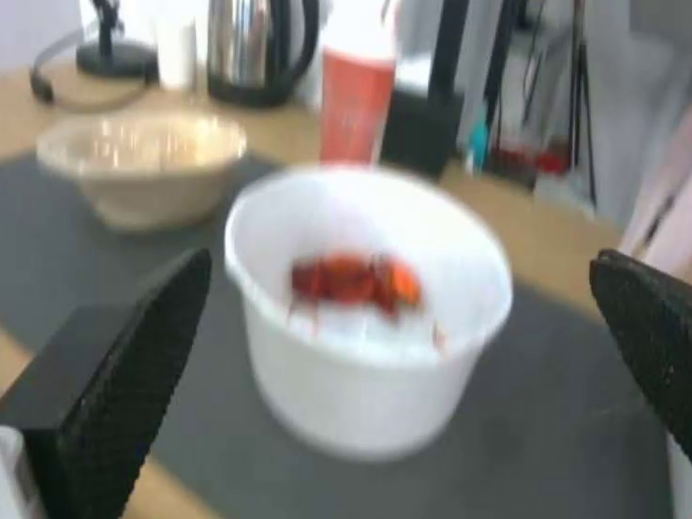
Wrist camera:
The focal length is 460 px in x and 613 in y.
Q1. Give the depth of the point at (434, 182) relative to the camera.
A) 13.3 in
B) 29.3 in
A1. B) 29.3 in

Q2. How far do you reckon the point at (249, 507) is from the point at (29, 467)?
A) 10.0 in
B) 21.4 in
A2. A) 10.0 in

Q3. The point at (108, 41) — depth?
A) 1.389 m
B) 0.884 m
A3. B) 0.884 m

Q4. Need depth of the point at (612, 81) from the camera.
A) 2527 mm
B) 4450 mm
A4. A) 2527 mm

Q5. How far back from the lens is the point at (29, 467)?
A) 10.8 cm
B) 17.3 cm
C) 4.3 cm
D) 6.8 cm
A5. D) 6.8 cm

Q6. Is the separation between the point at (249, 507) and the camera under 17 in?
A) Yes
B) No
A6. A) Yes

